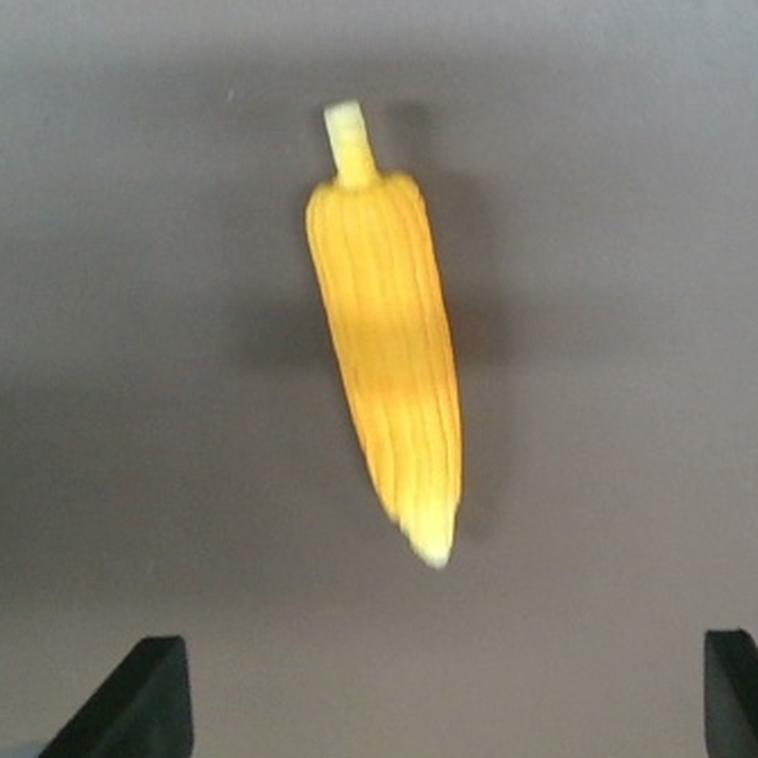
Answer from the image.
### How wide is the corn near [369, 231], for grasping purposes? Measure in centimetres. Round it. Don't use digits.
five centimetres

### Estimate the distance from the camera to the corn near [369, 231]. Measure in centimetres. Round it. Don't use digits.
thirty-three centimetres

